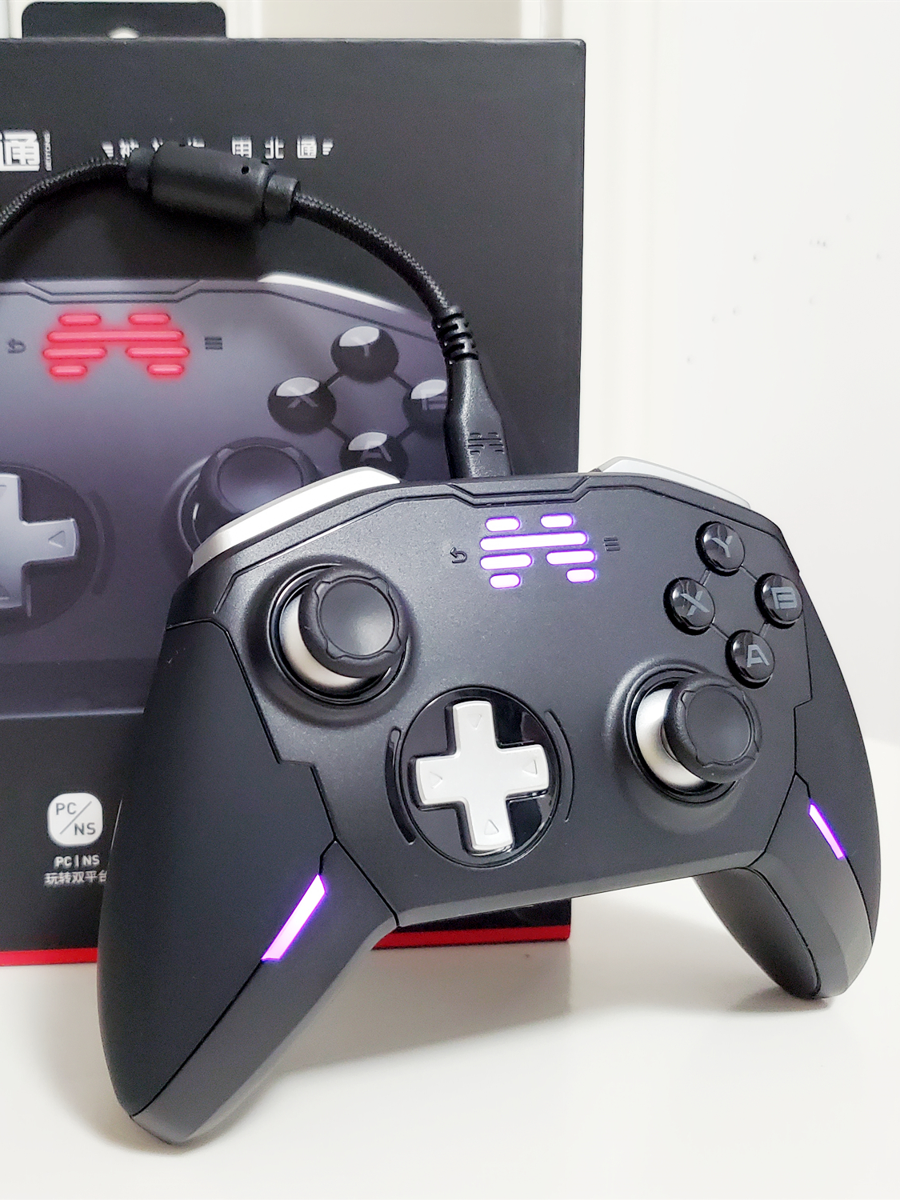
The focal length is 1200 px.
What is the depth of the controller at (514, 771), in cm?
21.7
